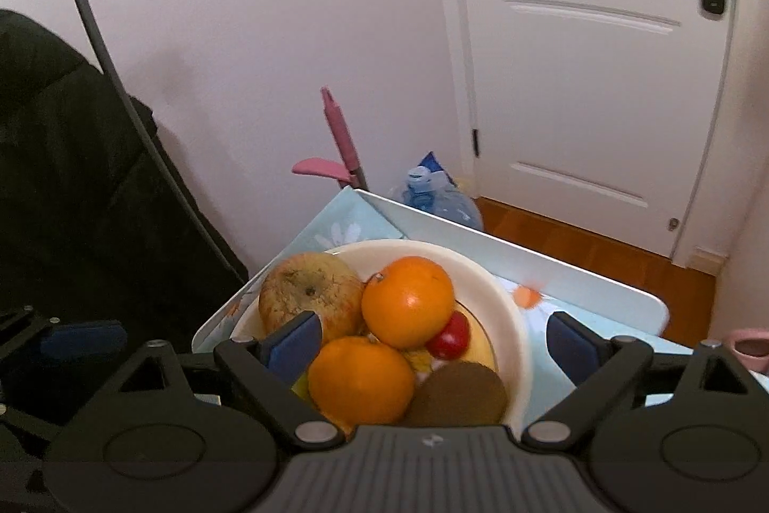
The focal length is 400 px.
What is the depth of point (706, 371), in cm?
7.0
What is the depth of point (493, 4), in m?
1.02
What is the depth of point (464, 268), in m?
0.28
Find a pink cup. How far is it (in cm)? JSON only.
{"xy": [756, 348], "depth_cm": 45.4}
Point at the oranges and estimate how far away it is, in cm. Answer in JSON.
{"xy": [407, 300], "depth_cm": 21.8}
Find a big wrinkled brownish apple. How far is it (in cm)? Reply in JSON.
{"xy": [309, 292], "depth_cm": 23.3}
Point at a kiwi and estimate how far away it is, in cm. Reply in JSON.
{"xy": [458, 393], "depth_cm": 19.8}
